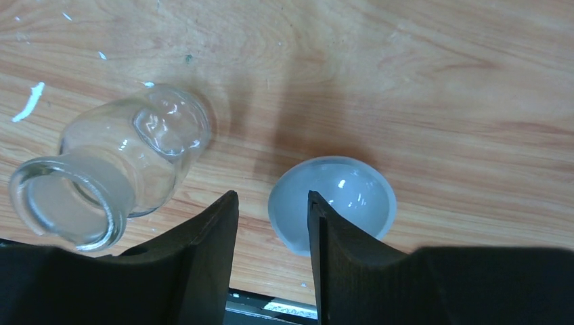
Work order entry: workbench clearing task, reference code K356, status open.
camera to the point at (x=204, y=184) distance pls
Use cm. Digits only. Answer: 17.5
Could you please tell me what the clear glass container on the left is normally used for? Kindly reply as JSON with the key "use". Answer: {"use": "holding liquids or other contents"}
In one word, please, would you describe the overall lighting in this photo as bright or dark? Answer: Bright
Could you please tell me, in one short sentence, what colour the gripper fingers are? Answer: The gripper fingers are black.
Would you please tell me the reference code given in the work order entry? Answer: Reference code K356
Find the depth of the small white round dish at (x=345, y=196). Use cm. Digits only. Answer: 15.9
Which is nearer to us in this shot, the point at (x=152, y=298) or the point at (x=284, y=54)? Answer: point at (x=152, y=298)
